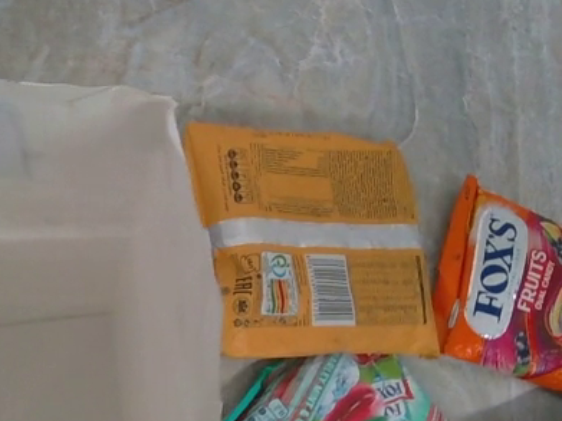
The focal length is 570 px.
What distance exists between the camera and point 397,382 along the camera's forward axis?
0.358m

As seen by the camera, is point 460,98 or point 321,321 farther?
point 460,98

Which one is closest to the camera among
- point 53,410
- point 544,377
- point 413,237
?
point 53,410

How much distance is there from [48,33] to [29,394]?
9.46 inches

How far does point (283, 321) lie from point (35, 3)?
0.275 m

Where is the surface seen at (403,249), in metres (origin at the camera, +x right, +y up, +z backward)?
(0.079, -0.026, -0.378)

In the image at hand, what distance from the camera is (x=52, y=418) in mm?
311

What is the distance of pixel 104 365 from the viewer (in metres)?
0.330

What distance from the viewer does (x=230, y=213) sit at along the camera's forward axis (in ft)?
1.114

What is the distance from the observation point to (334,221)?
0.369m

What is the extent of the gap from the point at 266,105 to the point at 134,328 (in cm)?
18.8

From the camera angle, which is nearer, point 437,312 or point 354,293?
point 354,293

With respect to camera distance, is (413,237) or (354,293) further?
(413,237)

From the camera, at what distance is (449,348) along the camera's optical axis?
39.1cm

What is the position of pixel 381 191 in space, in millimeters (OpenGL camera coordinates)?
(67, 12, -390)

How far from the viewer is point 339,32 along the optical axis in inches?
18.09

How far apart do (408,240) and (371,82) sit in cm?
14.0

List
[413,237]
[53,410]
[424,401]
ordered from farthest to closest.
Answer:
[413,237]
[424,401]
[53,410]

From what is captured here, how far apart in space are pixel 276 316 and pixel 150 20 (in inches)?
9.20

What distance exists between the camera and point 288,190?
0.364 meters

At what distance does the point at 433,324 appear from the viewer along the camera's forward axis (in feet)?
1.222

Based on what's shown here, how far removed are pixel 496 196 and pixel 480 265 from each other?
61mm

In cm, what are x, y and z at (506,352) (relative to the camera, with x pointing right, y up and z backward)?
(15.7, -10.0, -40.1)
